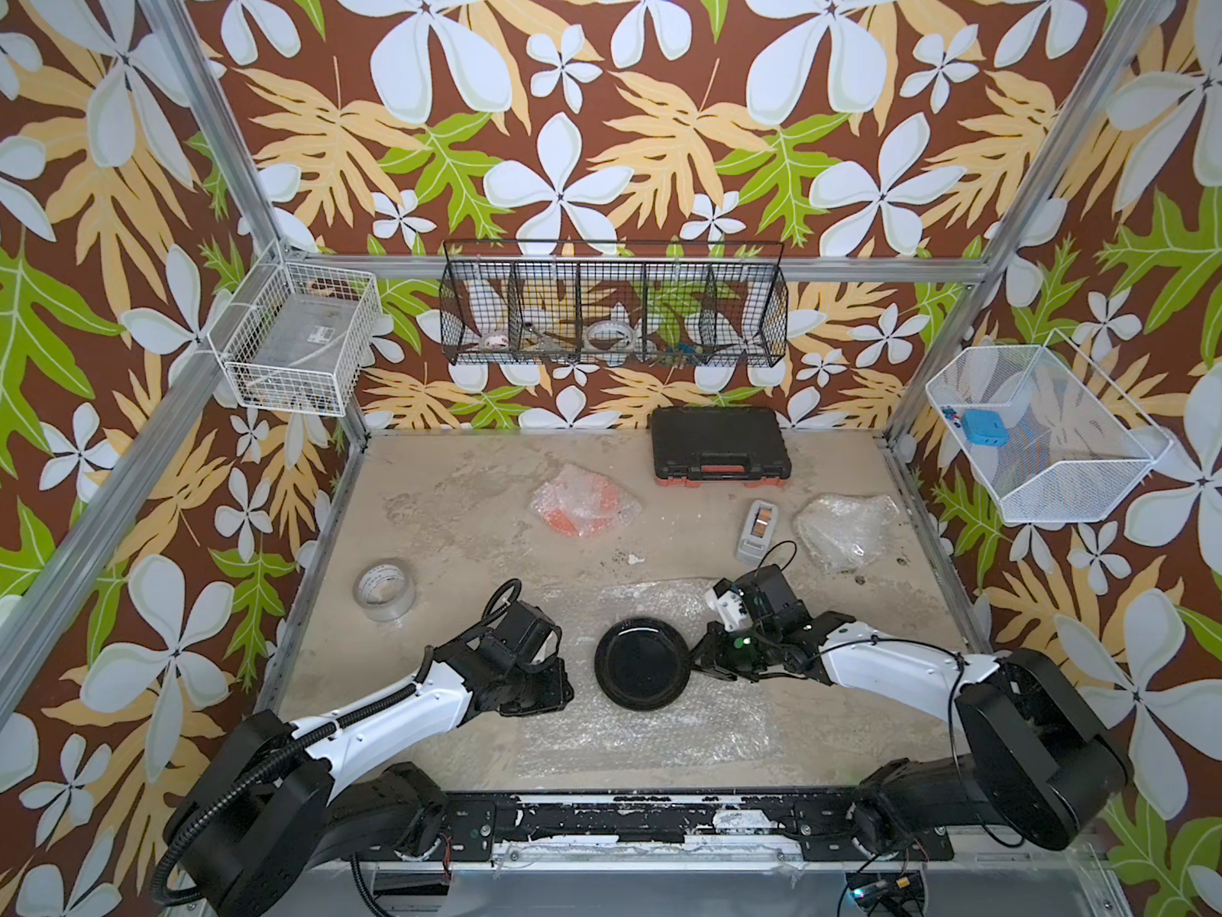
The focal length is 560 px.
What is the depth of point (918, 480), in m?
1.193
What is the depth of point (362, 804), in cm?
56.4
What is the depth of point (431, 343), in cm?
109.1
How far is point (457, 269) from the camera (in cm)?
93.0
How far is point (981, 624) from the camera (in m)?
0.997
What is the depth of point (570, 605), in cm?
96.6
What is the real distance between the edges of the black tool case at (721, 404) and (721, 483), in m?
0.202
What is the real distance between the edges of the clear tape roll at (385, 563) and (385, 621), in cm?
10.0
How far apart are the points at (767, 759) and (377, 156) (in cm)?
105.5
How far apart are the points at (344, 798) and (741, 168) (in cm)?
95.7
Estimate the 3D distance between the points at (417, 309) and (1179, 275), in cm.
107.6
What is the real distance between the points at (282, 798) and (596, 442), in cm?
90.0
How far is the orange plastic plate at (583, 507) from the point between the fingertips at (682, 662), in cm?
32.9
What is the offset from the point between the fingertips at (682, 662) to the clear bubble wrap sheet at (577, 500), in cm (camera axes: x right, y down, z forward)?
-17.1, -24.7, 18.3
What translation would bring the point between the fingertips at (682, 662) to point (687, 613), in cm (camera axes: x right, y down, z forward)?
2.0, -5.9, 7.6
